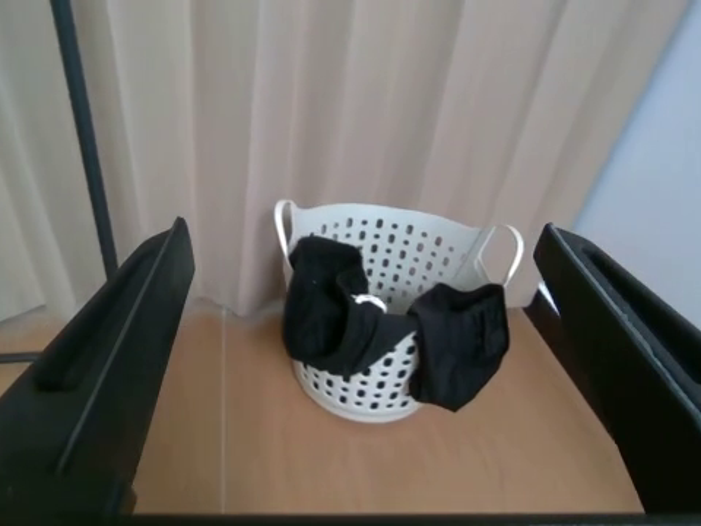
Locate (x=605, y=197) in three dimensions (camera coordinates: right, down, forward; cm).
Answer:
(57.1, -14.6, 108.3)

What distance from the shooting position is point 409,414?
1.019 m

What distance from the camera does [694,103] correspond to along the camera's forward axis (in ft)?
2.877

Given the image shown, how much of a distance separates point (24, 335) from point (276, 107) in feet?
2.485

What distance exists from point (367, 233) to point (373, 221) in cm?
3.2

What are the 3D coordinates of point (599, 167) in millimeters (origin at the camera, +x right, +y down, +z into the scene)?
(547, -211, 1063)

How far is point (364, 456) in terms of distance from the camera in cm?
92.4

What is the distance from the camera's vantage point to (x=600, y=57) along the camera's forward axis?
2.976 ft

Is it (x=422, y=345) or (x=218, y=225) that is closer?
(x=422, y=345)

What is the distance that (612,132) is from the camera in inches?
39.68

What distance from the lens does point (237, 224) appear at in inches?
38.61

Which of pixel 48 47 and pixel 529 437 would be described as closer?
pixel 48 47

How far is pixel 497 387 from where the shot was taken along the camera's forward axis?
3.673 ft

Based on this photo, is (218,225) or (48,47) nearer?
(48,47)

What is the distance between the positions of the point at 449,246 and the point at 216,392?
0.587m

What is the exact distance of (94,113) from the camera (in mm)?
808

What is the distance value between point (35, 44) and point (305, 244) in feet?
1.758

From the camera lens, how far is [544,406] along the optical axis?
1.099 metres

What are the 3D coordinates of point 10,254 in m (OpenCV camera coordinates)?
(-0.696, -0.016, 0.937)

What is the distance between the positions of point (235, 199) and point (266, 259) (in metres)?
0.185

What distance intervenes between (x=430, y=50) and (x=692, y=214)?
22.25 inches
